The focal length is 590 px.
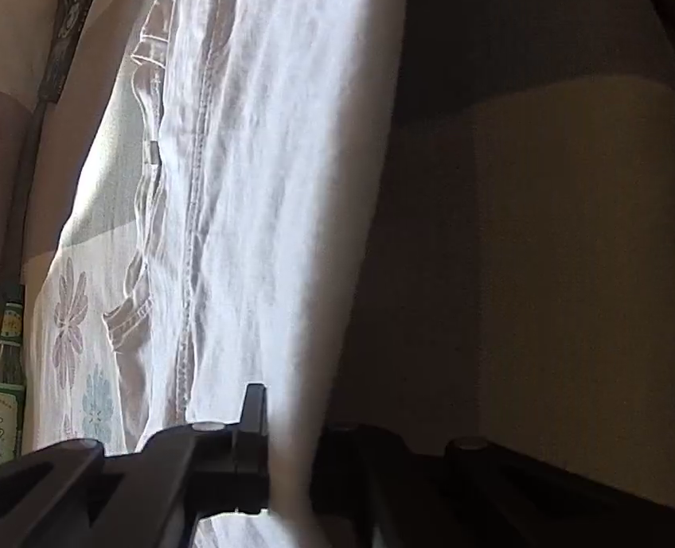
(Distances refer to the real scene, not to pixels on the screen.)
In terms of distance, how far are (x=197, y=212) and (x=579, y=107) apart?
0.595 feet

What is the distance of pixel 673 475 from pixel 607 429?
25 mm

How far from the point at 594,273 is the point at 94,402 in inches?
14.55

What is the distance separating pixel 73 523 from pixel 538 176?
0.136 m

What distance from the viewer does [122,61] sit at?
0.434 metres

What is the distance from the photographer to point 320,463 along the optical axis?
105 millimetres

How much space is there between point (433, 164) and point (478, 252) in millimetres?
33

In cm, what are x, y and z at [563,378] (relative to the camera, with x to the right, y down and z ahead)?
(5.8, 2.7, 14.2)

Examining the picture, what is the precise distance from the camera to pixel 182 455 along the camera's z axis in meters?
0.094

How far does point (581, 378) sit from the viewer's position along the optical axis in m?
0.139

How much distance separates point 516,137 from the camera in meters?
0.159

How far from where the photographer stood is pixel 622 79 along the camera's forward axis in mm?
145

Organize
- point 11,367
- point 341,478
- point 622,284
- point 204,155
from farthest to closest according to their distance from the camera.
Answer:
point 11,367
point 204,155
point 622,284
point 341,478

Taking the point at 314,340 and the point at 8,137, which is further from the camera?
the point at 8,137

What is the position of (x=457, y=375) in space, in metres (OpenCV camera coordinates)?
(0.034, 0.029, 0.164)

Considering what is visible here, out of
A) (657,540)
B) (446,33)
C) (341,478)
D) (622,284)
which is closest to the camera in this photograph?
(657,540)

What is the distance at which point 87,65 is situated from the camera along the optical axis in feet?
1.741

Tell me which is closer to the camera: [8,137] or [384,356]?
[384,356]

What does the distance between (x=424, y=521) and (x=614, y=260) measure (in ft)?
0.311

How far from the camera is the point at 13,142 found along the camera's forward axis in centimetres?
62.5

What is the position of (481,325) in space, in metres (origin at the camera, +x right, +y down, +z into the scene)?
(0.040, 0.014, 0.161)

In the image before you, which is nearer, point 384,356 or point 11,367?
point 384,356

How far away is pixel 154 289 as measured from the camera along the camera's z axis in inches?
12.51
